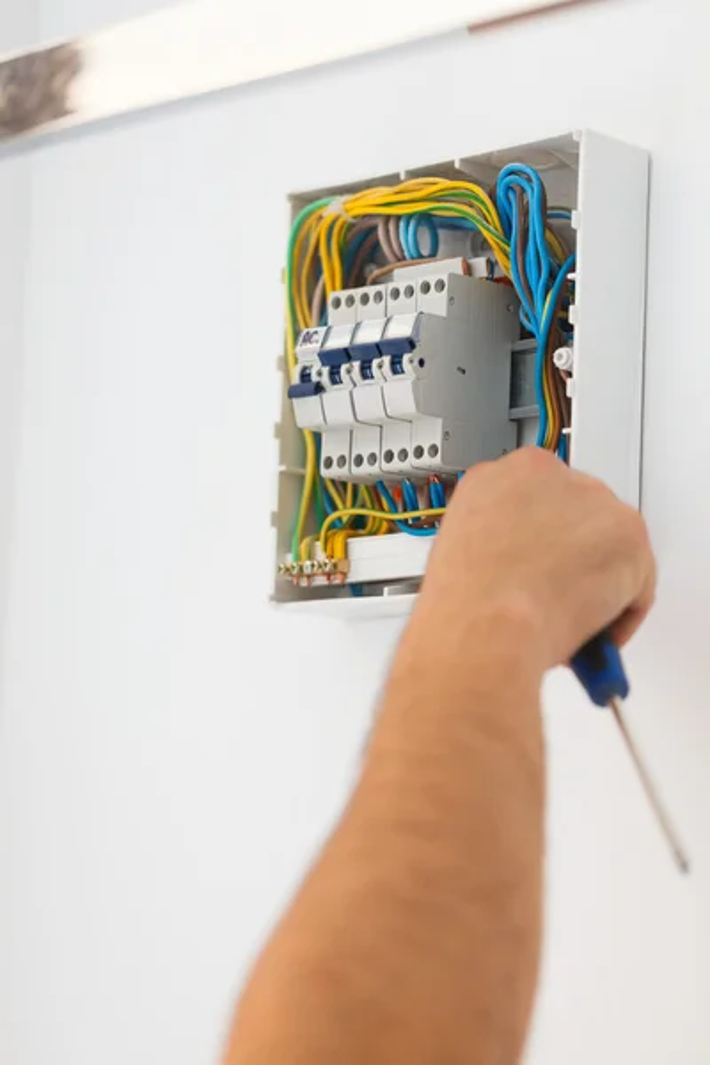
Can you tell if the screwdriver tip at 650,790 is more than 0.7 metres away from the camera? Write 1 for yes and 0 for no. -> 1
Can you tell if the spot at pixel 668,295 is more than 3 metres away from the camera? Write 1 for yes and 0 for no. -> 0
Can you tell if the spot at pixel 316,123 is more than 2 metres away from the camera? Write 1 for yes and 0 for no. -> 0
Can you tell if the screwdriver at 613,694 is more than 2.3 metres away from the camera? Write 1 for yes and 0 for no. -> 0
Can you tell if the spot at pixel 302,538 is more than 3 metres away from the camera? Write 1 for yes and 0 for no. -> 0
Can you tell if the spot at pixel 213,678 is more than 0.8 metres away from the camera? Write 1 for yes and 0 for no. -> 1
